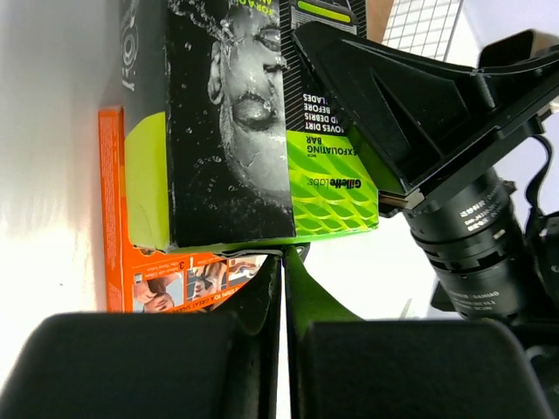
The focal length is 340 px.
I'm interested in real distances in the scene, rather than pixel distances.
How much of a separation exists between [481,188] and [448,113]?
5.0 cm

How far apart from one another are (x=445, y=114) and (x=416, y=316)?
559mm

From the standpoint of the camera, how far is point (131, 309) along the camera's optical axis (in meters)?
0.178

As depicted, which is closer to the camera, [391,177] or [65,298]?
[391,177]

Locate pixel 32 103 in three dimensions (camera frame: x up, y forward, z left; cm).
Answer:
(4.8, 15.1, 11.2)

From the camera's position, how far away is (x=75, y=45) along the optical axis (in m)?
0.159

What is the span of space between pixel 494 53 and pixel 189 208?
0.745ft

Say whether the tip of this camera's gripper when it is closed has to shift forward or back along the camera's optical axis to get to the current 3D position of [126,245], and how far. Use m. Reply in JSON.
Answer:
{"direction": "forward", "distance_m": 0.022}

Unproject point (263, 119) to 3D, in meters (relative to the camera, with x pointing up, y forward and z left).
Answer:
(0.033, 0.125, 0.008)

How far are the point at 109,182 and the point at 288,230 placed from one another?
103 mm

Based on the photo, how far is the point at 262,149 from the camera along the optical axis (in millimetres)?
123

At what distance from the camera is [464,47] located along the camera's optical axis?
0.565 meters

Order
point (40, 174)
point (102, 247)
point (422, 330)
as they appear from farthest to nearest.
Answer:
point (102, 247)
point (40, 174)
point (422, 330)

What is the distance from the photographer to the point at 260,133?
12.3cm

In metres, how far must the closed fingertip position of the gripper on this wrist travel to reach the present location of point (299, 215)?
0.025

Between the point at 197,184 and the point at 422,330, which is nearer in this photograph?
the point at 422,330

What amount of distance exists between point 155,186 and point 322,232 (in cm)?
6.5

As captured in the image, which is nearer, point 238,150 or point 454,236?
point 238,150

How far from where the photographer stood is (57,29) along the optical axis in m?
0.153

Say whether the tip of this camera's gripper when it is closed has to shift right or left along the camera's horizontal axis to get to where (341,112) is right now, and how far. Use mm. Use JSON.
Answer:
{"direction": "right", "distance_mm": 25}

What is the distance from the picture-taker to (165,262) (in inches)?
7.40

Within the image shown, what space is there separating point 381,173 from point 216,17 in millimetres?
88

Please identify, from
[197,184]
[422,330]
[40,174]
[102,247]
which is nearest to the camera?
[422,330]

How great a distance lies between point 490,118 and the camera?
150 millimetres

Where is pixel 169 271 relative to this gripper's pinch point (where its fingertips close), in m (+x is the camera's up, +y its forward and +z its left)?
(-0.015, 0.042, 0.063)

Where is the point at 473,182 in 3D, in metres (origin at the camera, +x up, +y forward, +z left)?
(0.015, 0.176, -0.098)

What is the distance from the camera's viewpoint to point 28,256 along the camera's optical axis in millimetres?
160
